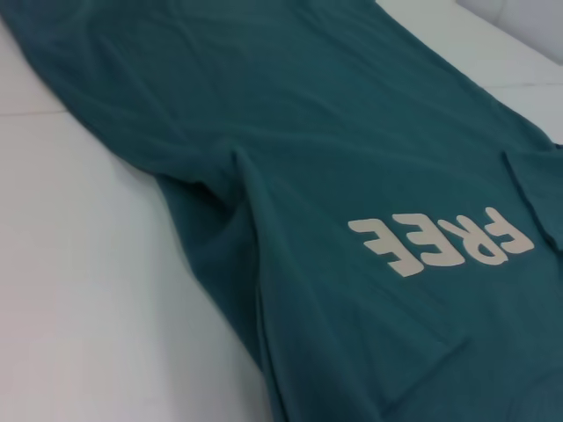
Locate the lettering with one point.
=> [440, 239]
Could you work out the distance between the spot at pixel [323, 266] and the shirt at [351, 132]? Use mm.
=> 184 mm
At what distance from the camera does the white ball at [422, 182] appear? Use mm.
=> not in frame
